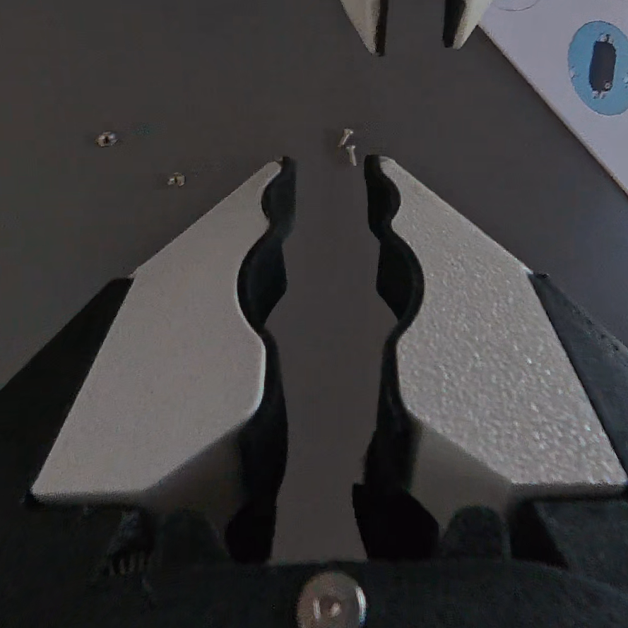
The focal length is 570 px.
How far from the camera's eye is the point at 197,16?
164 mm

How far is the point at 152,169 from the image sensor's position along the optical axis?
16.5 cm

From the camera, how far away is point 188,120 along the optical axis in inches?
6.56

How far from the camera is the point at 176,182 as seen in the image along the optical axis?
16.7cm

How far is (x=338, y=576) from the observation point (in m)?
0.057

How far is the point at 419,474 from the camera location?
7.6 cm

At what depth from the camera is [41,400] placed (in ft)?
0.259

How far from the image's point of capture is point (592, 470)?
0.224 ft

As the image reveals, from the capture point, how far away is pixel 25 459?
0.073 metres
